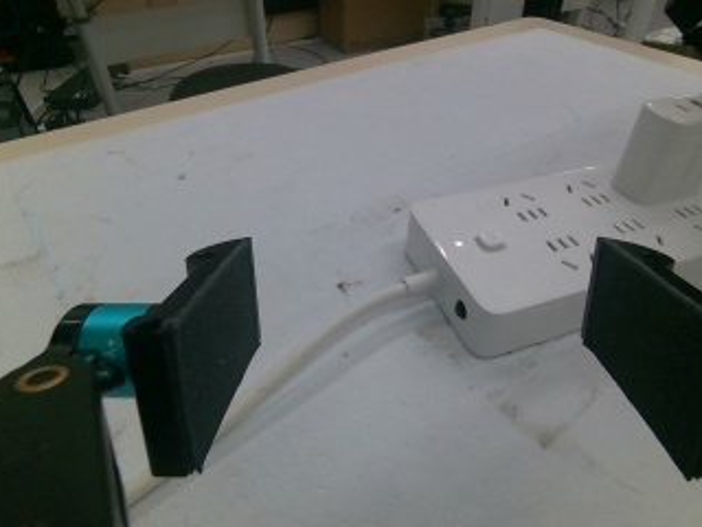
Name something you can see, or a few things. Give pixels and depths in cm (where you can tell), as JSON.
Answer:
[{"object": "strip", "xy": [575, 227], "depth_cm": 23.4}, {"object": "charger", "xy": [674, 143], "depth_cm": 22.7}, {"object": "cable", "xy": [325, 334]}]

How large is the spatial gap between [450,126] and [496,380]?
248mm

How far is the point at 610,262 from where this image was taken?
0.095 m

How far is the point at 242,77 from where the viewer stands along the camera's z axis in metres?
1.043

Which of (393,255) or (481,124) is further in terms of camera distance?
(481,124)

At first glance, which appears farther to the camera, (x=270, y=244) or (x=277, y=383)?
(x=270, y=244)

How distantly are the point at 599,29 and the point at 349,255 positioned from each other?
2737 millimetres

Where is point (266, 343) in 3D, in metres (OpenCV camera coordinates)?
(-0.038, 0.037, 0.220)

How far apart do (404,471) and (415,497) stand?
0.010m

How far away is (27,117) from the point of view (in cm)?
138.7

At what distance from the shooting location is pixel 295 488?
0.170 metres

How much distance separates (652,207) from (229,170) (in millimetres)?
266

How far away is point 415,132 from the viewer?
1.242ft

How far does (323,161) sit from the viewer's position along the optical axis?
1.132 ft

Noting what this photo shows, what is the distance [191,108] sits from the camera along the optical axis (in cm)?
41.7

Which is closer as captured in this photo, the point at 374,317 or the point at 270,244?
the point at 374,317

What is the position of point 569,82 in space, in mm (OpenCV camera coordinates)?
(219, -182, 464)

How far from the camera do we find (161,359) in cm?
7.2
